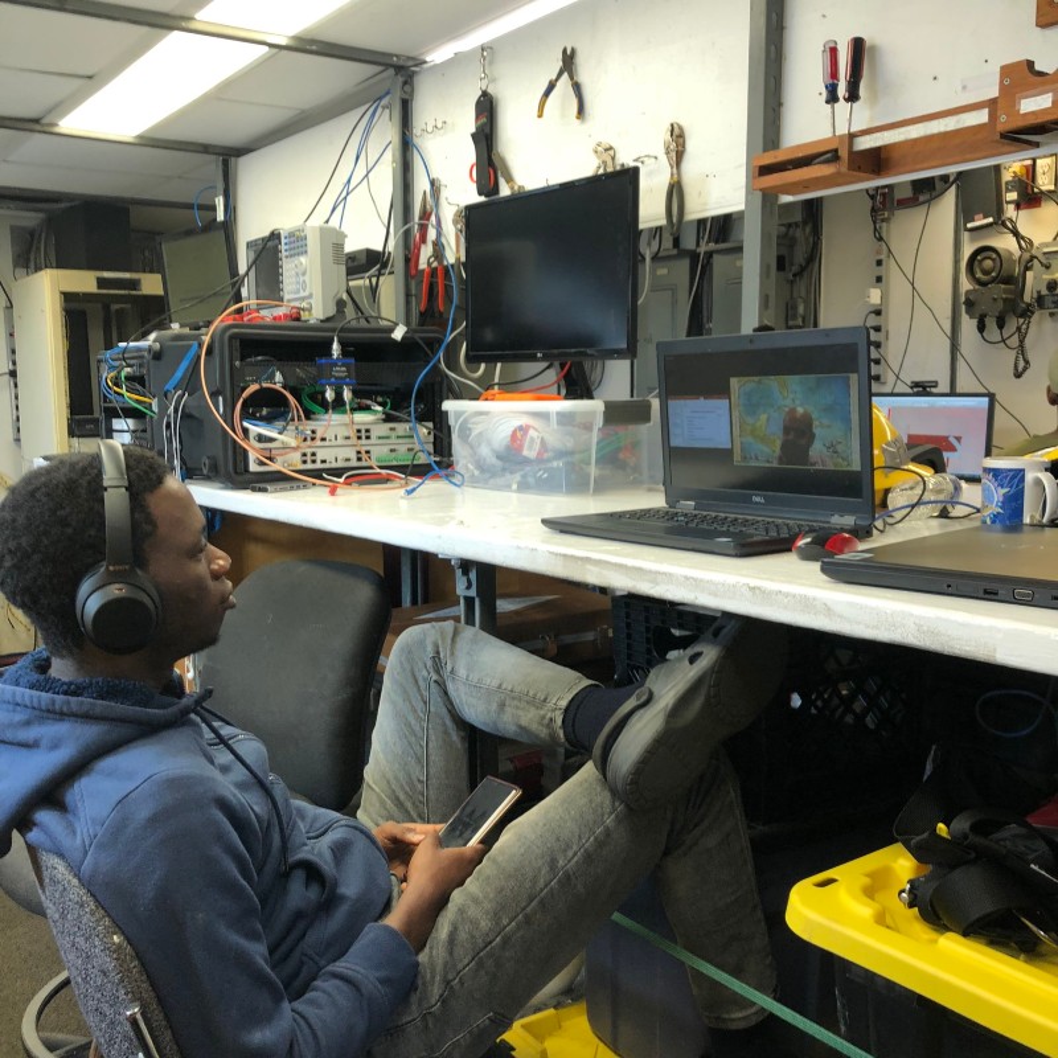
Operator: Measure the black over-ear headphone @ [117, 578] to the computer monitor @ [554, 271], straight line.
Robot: approximately 1347 millimetres
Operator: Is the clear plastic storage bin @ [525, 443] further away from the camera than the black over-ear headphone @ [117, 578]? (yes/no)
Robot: yes
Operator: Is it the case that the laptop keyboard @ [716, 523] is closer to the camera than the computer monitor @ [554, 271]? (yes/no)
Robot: yes
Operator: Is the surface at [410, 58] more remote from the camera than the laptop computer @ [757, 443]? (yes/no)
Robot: yes
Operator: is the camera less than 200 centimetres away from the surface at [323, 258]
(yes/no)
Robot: no
